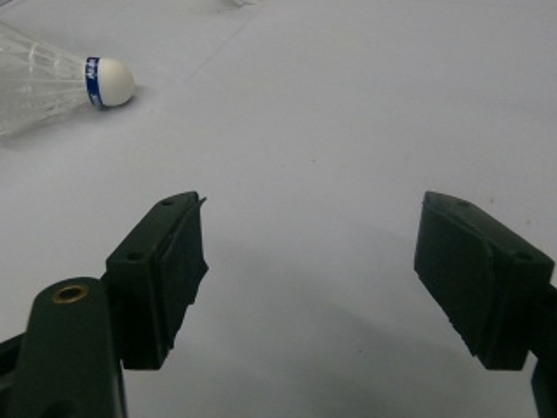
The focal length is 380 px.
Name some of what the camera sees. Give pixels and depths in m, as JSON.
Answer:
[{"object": "shuttlecock", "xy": [25, 74], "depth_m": 0.187}]

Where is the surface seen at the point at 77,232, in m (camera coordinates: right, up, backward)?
(-0.085, -0.010, -0.159)

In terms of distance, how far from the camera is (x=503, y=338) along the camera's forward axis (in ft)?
0.242

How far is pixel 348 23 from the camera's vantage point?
25.1 cm

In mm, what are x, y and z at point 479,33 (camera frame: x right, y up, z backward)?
(121, 106, -226)

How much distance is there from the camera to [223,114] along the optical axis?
0.201 m

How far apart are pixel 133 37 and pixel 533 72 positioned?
25.6 centimetres

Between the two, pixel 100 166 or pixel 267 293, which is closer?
pixel 267 293

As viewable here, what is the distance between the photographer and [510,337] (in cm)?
7.4

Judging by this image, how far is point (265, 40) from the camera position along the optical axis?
24.7 cm

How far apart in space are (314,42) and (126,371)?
0.691ft

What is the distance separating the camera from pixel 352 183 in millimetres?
160

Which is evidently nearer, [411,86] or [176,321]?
[176,321]

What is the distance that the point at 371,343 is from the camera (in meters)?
0.116

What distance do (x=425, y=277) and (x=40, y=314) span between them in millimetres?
86

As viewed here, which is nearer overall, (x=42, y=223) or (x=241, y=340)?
(x=241, y=340)

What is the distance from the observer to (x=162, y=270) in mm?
72

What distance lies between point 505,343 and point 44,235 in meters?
0.169
